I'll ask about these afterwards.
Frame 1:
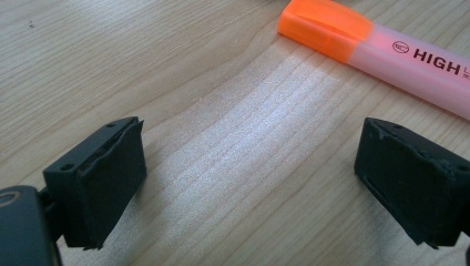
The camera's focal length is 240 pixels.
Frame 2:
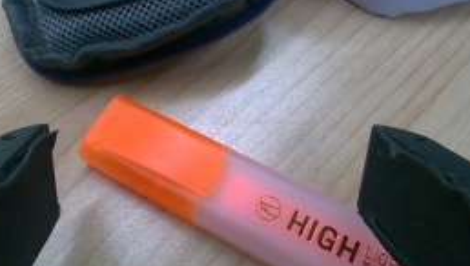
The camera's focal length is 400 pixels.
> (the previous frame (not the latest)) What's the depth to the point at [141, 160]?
8.8 cm
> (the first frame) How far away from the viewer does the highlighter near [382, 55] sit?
10.8 cm
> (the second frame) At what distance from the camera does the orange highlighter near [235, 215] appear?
10.7 cm
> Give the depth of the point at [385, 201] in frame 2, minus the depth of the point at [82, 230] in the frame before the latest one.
2.9 cm
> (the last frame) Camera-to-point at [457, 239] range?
7.1 cm
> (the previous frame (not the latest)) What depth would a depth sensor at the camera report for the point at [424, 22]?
13.4 cm
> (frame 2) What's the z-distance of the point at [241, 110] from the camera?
13.7 cm
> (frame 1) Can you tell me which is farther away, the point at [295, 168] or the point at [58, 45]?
The point at [58, 45]
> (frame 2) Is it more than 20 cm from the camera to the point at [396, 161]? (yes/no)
No
